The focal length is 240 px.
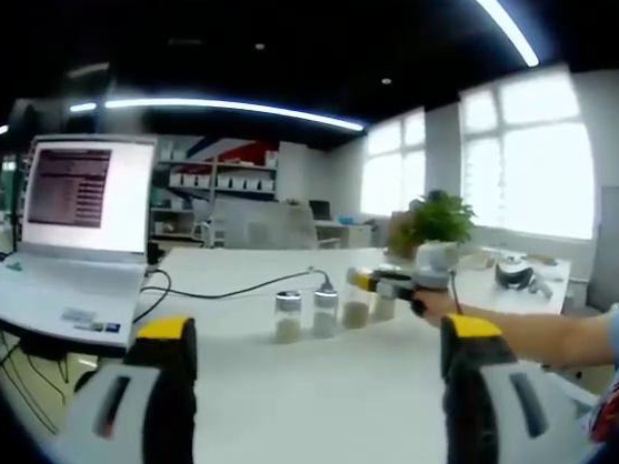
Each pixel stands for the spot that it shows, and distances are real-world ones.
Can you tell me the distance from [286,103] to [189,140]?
8.026 feet

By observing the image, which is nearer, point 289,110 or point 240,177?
point 289,110

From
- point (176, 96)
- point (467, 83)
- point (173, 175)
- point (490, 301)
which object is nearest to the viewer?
point (490, 301)

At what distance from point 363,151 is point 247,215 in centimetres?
351.1

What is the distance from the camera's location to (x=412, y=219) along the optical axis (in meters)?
1.095

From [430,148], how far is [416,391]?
3280mm

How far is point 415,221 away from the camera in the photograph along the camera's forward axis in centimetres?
108.1

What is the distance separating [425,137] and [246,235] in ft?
9.325

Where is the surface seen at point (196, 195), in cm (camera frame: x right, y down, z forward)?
(-247.8, -75.4, 459.3)

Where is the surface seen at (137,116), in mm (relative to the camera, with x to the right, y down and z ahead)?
(-3856, -2463, 3584)

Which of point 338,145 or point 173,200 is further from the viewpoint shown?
point 338,145

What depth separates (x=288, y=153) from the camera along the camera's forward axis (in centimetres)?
519.6

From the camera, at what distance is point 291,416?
21.5 centimetres

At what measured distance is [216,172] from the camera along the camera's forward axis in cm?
467.2

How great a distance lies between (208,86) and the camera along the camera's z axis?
111.11 inches

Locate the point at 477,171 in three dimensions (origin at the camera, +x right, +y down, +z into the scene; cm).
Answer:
(195.9, -68.2, 212.7)

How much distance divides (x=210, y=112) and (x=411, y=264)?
196.85 inches

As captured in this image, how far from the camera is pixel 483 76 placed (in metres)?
1.704

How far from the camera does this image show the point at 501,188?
1.836 meters

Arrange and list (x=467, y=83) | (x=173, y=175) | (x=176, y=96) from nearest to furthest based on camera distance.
(x=467, y=83)
(x=176, y=96)
(x=173, y=175)

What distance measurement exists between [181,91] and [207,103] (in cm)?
55.3

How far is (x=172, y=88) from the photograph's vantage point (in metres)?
2.675

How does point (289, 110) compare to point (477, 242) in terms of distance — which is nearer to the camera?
point (477, 242)
